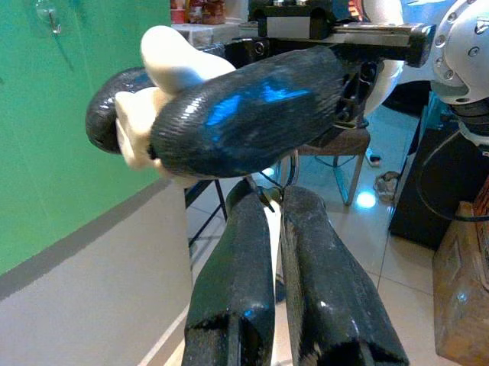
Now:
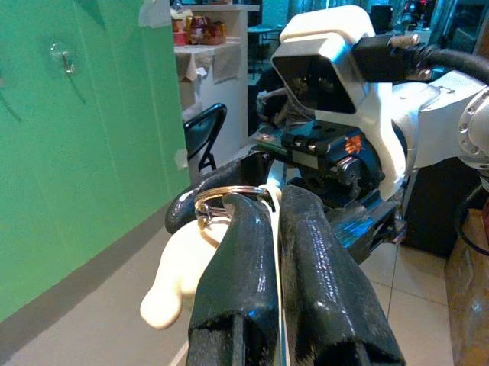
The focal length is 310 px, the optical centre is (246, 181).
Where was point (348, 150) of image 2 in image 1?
moved
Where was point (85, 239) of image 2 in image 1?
[71, 211]
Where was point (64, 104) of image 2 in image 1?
[50, 66]
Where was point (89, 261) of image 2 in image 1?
[75, 235]
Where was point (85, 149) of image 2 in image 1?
[72, 116]
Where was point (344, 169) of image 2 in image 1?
moved
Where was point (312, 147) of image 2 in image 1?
moved
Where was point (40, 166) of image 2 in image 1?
[23, 131]
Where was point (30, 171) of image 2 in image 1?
[12, 136]
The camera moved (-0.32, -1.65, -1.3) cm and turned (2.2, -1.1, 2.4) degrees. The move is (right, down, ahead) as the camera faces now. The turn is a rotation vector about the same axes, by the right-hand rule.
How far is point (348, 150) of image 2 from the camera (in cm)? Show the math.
Match in image 1: it moved, so can't triangulate
Depth ≈ 16.0 cm
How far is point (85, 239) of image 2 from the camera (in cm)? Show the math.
Match in image 1: (71, 211)
Lens distortion: small
With the camera's turn undone = (71, 211) rotated by (-2.2, 1.1, -2.4) degrees = (80, 230)
Parallax in y = 230 - 239 = -9 px, too small to triangulate
Depth ≈ 50.4 cm
